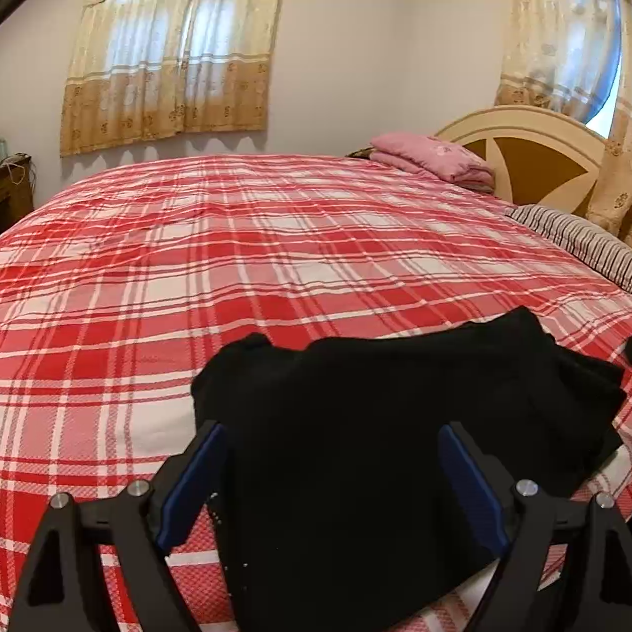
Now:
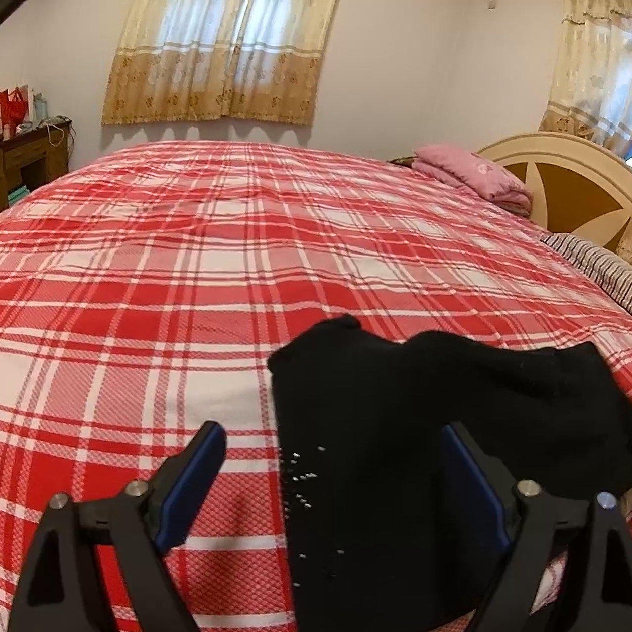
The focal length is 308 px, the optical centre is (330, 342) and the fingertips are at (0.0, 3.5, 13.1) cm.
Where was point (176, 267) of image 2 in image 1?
[124, 302]
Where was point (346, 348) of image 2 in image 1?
[251, 369]
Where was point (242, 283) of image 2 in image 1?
[182, 309]
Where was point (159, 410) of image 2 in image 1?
[110, 443]
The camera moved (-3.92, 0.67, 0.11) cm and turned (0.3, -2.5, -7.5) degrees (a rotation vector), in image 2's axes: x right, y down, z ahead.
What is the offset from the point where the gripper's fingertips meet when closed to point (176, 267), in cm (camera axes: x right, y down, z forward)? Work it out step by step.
Match in image 1: (124, 302)
Lens distortion: too large to triangulate
Depth ~ 25.3 cm
Right of the camera ~ -14.1 cm
Down from the camera ~ -6.9 cm
From the fingertips = (right, down, depth) - fingertips = (-14.1, -6.9, 25.3) - (0.0, 3.5, 13.1) = (-14.1, -10.4, 12.2) cm
If I closed now, would that point be between the fingertips? no
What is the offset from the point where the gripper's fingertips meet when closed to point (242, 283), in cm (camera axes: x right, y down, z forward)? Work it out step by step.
Match in image 1: (182, 309)
Lens distortion: too large to triangulate
Depth ~ 25.3 cm
Right of the camera ~ -7.5 cm
Down from the camera ~ -5.0 cm
From the fingertips = (right, down, depth) - fingertips = (-7.5, -5.0, 25.3) - (0.0, 3.5, 13.1) = (-7.5, -8.5, 12.2) cm
If I closed now, would that point be between the fingertips? no
